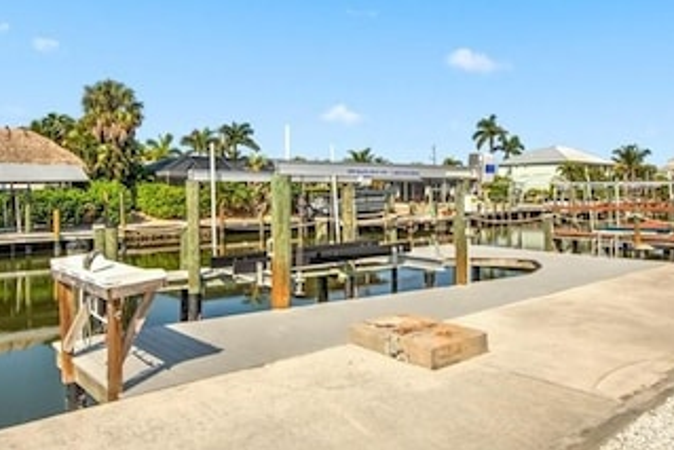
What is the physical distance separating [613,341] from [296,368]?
13.1ft

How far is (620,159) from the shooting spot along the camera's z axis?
6444 centimetres

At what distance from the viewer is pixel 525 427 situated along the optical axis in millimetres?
5215

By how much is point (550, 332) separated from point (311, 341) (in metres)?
3.09

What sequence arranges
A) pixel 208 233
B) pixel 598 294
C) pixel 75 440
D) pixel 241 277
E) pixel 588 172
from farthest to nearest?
pixel 588 172, pixel 208 233, pixel 241 277, pixel 598 294, pixel 75 440

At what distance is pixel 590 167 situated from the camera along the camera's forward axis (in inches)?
2076

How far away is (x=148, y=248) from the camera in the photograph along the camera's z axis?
27392 millimetres

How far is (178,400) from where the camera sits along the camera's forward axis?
5.94 meters

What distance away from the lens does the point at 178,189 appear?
36.2m

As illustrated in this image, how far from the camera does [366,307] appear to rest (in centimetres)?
1050

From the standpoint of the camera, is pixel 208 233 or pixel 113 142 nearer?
pixel 208 233

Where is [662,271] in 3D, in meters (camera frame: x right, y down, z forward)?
(7.17, 1.01, 13.95)

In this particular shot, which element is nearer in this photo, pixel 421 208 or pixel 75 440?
pixel 75 440

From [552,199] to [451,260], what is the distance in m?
26.6

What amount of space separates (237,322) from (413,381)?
11.9ft

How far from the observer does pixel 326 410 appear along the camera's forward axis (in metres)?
5.60

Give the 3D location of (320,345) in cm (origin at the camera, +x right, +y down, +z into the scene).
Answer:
(-19, 147, 803)

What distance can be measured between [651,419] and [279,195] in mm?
7228

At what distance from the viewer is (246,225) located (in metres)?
31.8

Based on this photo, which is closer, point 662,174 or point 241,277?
point 241,277

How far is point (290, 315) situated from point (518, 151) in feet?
233

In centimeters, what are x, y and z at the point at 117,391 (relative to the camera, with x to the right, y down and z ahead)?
(-206, 156, 626)

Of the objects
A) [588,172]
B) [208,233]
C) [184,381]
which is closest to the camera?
[184,381]
